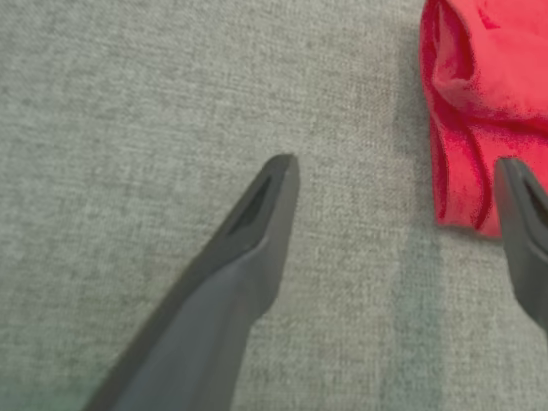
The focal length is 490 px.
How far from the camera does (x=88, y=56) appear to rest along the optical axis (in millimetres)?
119

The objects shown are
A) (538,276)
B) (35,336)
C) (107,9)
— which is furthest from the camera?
(107,9)

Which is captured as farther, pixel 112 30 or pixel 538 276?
pixel 112 30

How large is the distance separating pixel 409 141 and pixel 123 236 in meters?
0.074

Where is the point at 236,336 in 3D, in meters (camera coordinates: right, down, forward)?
(-0.005, 0.020, 0.080)

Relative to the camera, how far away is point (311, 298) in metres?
0.114

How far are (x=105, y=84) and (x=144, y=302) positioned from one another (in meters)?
0.050

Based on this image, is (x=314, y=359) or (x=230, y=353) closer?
(x=230, y=353)

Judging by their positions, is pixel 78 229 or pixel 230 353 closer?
pixel 230 353

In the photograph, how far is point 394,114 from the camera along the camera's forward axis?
0.430ft

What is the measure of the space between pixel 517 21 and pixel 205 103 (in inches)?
4.30

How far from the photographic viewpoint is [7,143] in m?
0.111

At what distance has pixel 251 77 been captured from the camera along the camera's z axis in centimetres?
12.6

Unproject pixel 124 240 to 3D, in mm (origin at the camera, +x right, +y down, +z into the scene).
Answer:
(-30, 7, 110)

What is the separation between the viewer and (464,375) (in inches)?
4.53

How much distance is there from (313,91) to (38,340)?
0.264ft

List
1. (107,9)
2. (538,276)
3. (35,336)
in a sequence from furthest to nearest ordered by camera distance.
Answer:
(107,9), (35,336), (538,276)

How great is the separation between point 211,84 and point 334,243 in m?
0.049

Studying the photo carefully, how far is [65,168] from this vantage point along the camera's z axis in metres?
0.112

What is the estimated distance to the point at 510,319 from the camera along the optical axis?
12.1cm

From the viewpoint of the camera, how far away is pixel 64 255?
0.108m

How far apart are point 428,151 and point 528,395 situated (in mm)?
67

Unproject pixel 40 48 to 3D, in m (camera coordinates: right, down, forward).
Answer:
(-0.052, -0.036, 0.118)
